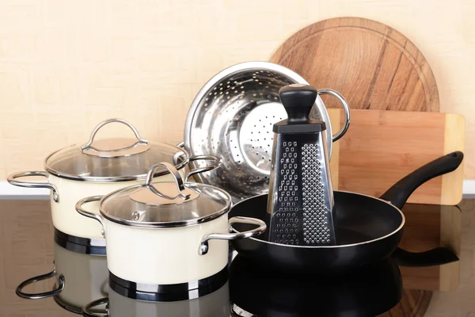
Operator: Quick question, how long is the cream pot seen at (98, 174) in feet? No need to be exact. Format: JSON
Robot: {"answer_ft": 1}
Operator: camera to the black frying pan seen at (351, 229) distance pls
Report lengths in feet. No need to be exact. Format: JSON
Robot: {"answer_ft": 5}
Operator: Width of the stainless steel colander greater than 1 foot? Format: JSON
Robot: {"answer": false}
Operator: What depth does the camera see the cream pot seen at (98, 174) at in feet? No need to be exact. Format: JSON
Robot: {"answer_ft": 4}
Operator: Kindly provide the distance between the black frying pan seen at (351, 229) and the stainless steel colander seen at (245, 124). Report lengths in feet. No need to be exact. Format: JSON
Robot: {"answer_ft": 1}
